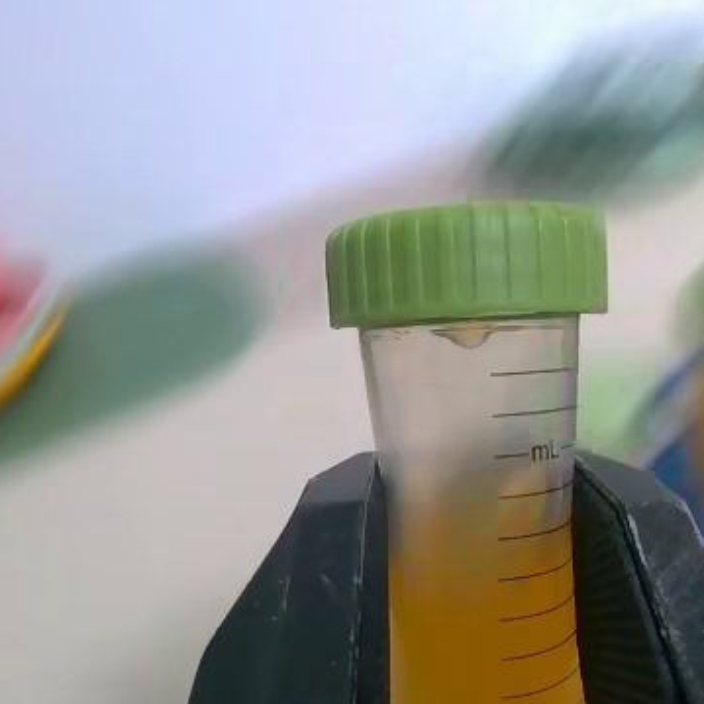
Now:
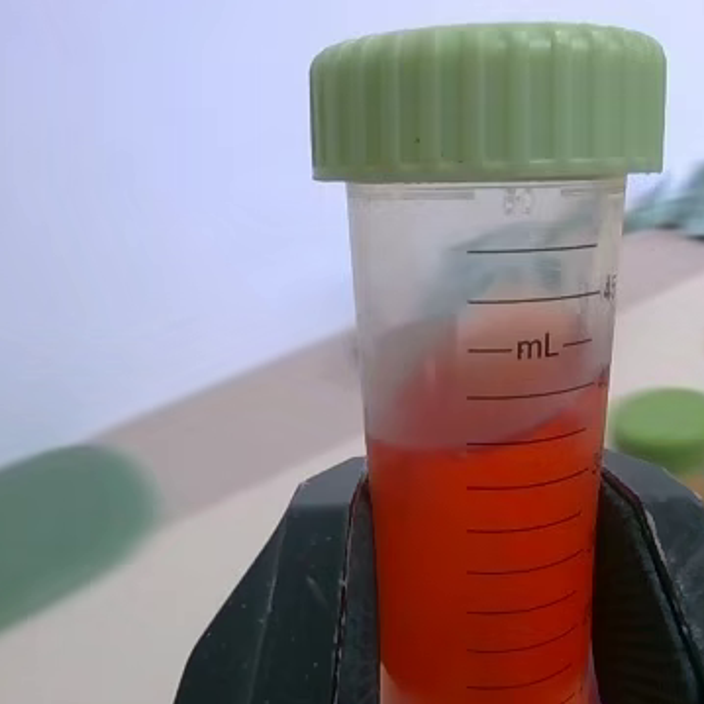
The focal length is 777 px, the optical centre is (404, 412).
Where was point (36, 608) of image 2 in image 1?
[153, 402]
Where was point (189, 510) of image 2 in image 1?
[292, 325]
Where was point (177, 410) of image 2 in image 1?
[289, 224]
